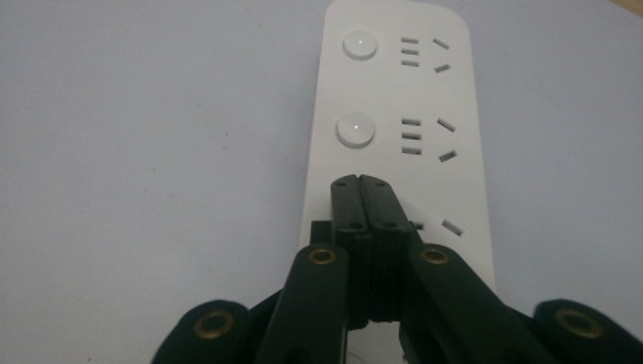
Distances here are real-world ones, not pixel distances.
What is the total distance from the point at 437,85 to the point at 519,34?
105mm

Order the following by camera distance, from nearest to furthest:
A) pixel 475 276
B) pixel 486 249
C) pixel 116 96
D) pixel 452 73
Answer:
pixel 475 276 < pixel 486 249 < pixel 452 73 < pixel 116 96

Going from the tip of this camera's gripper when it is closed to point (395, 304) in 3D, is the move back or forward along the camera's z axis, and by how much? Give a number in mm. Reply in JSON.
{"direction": "back", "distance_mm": 36}

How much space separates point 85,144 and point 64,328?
0.08 meters

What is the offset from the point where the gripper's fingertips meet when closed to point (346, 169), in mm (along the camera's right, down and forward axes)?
(0, -11, 8)

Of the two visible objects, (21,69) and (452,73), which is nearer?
(452,73)

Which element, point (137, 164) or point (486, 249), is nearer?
point (486, 249)

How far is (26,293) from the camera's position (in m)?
0.13

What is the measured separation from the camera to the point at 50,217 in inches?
5.42

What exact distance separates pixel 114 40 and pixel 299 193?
130mm

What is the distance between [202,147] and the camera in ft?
0.51

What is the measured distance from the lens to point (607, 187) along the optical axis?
0.16 m

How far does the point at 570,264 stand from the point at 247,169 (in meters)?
0.15

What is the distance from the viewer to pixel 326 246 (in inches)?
2.87

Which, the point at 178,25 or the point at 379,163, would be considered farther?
the point at 178,25

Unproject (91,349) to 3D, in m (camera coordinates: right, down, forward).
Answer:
(-0.085, 0.063, 0.122)

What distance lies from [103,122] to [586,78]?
0.26 metres

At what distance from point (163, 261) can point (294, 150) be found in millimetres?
74

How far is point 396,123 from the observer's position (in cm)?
12.8

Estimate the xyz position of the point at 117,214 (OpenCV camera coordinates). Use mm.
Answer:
(-87, 14, 140)

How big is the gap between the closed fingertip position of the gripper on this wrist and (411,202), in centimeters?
2.4

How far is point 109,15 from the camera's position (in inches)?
7.03

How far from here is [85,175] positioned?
0.477ft

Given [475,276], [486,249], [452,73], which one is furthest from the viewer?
[452,73]

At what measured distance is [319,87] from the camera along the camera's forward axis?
0.13 metres

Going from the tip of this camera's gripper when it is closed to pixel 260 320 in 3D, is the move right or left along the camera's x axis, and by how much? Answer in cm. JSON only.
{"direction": "left", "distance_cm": 2.1}

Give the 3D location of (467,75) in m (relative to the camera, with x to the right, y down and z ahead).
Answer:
(0.062, -0.045, 0.140)
